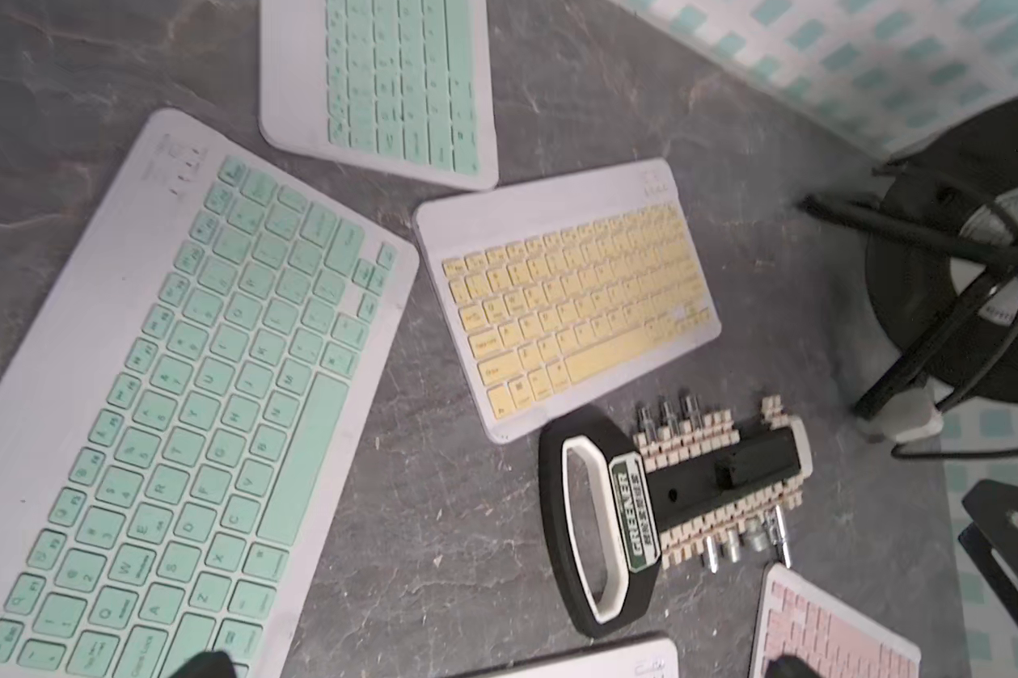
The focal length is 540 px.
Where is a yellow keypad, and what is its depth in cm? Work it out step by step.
Position in the image: (571, 301)
Opposite edges: (557, 232), (605, 370)
Size in pixels = sqrt((605 - 557)**2 + (370 - 232)**2) = 146 px
Actual size ~ 9.9 cm
Distance from the camera = focal length * actual size / size in pixels = 540 * 9.9 / 146 = 36.6 cm
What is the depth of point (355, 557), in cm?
28.8
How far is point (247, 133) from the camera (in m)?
0.294
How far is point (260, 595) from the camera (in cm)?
26.0
